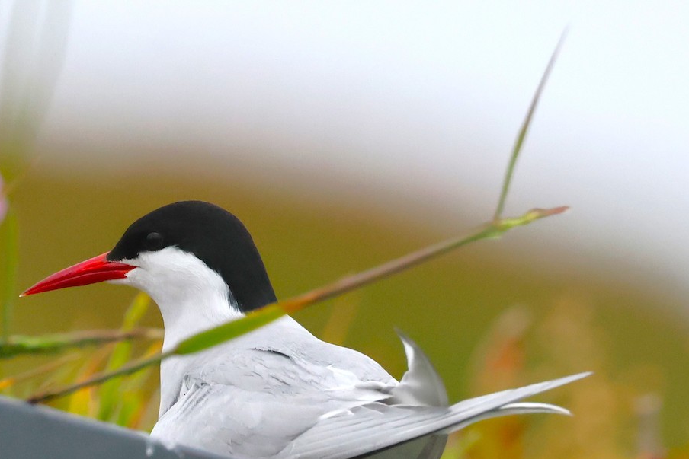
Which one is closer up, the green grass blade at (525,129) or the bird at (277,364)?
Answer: green grass blade
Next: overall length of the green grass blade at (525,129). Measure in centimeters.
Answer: 5.1
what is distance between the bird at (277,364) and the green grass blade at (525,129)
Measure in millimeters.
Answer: 152
